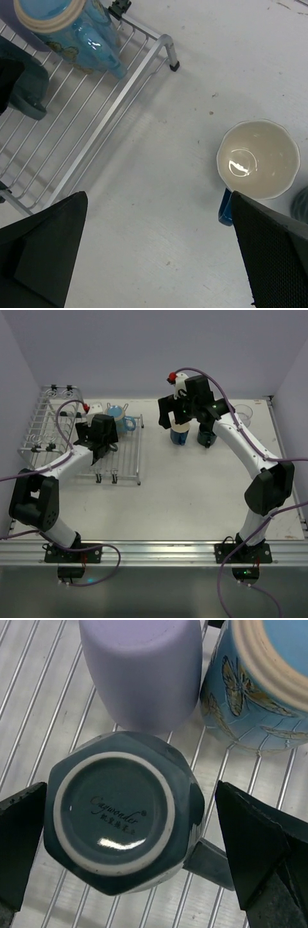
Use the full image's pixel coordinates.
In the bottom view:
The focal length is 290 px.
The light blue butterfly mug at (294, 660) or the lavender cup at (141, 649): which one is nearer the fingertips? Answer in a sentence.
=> The lavender cup is nearer.
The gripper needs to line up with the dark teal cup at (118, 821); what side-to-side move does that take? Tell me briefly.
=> 0.002m left.
